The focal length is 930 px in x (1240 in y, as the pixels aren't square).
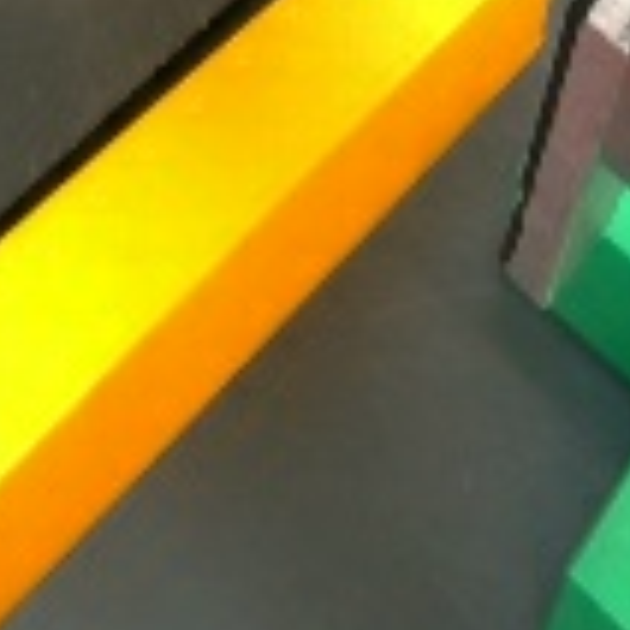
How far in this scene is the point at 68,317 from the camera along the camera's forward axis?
192mm

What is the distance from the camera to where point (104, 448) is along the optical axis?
200mm

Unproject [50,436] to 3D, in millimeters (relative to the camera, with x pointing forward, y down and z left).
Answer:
(183, 18, 52)

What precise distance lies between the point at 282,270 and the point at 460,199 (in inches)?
2.30

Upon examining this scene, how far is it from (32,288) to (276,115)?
0.06m

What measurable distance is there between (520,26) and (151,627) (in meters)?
0.15

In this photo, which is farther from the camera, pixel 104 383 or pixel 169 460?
pixel 169 460

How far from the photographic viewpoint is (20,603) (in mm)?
205

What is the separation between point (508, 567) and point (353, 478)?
0.04m

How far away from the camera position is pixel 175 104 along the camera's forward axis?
0.713 ft

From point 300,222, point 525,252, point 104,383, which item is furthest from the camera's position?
point 300,222

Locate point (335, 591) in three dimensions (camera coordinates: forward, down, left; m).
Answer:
(0.207, 0.045, -0.004)

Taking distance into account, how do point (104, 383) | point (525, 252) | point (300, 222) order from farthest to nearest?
point (300, 222) → point (104, 383) → point (525, 252)

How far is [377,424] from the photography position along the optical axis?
0.734ft

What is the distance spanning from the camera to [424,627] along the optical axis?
204mm

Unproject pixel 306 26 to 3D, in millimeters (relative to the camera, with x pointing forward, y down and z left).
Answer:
(229, -54, 2)

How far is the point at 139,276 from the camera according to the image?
19.7 cm

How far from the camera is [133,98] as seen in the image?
26.6cm

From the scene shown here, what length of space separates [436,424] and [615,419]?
42mm

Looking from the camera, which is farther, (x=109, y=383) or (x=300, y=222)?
(x=300, y=222)

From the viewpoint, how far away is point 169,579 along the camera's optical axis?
0.21m

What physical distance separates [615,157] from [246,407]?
12.5 cm
